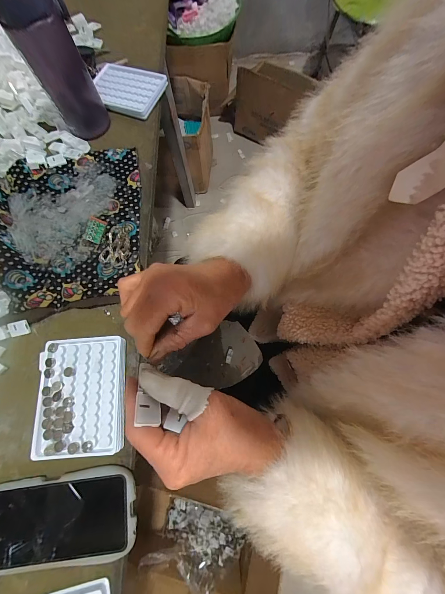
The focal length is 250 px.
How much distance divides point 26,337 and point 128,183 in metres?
0.272

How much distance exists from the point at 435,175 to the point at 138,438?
0.833 feet

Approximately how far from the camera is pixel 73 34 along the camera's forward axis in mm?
543

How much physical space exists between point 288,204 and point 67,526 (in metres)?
0.511

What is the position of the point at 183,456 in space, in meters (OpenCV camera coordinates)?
(-0.027, 0.111, 0.177)

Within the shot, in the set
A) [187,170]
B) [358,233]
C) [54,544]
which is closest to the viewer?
[358,233]

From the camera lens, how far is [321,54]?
1286 mm

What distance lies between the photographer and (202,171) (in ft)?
3.746

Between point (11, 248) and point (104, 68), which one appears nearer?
point (11, 248)

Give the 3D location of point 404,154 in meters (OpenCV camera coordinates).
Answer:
(0.114, -0.089, 0.159)

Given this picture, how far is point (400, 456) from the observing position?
0.530 feet

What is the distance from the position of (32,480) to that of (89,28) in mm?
817

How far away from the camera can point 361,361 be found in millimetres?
189

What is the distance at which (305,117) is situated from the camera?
28.2 centimetres

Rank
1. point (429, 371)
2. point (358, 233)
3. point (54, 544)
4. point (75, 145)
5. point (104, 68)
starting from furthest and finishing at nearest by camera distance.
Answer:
point (104, 68), point (75, 145), point (54, 544), point (358, 233), point (429, 371)

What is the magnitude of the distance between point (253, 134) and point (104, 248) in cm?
123.7

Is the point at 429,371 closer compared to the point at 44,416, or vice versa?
the point at 429,371

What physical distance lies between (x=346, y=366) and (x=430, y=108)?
0.173 metres

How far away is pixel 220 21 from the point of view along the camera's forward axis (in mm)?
1098

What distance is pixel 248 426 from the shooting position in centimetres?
19.5

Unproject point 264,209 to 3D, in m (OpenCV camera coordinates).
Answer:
(0.043, -0.089, 0.260)

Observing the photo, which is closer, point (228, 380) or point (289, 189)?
point (289, 189)

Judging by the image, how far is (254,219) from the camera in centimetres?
25.2
